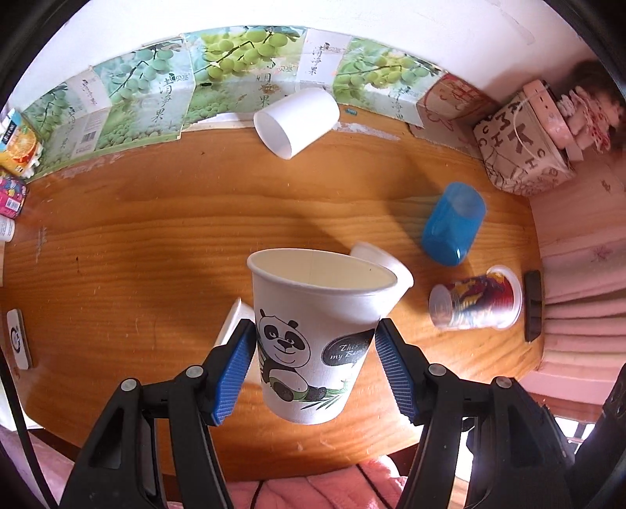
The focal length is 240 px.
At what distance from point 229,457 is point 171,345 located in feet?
0.507

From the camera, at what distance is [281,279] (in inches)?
3.40

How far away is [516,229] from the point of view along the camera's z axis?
1.202 ft

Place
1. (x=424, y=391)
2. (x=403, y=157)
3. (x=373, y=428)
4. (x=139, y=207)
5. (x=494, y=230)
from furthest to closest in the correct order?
(x=494, y=230) → (x=403, y=157) → (x=373, y=428) → (x=139, y=207) → (x=424, y=391)

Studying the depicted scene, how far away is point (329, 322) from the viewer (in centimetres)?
8.7

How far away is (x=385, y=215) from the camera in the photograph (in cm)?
29.0

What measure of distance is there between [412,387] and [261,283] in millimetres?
68

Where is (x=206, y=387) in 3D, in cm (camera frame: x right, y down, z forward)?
(-3.7, 4.4, 6.9)

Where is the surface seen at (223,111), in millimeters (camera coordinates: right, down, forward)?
(-121, -202, 260)

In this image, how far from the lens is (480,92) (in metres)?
0.271

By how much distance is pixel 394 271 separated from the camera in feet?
0.661

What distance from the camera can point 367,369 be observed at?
0.258 m

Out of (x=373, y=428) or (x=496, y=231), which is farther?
(x=496, y=231)

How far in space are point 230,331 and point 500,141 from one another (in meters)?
0.511

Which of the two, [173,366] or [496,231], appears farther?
[496,231]

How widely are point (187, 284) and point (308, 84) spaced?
0.327 m

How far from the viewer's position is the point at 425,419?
0.061 m

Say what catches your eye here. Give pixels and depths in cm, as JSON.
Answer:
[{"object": "panda cup", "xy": [313, 333], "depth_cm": 8.9}, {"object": "table", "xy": [156, 250], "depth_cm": 22.4}]
